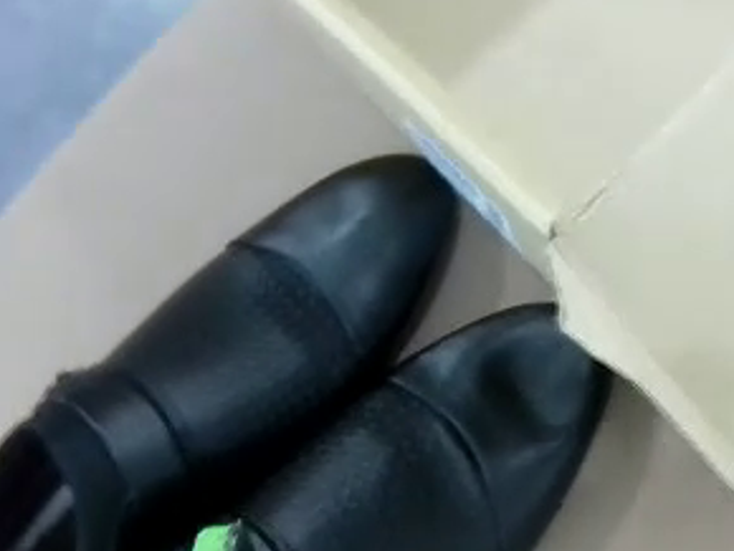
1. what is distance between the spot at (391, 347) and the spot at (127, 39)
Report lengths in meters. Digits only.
1.384
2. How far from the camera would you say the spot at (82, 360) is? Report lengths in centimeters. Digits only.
42.2
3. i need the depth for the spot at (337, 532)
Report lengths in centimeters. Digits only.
30.7
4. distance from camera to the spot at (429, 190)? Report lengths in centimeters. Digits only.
36.1
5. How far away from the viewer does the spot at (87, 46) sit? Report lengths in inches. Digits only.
63.7
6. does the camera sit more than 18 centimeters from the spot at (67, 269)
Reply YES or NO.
YES.
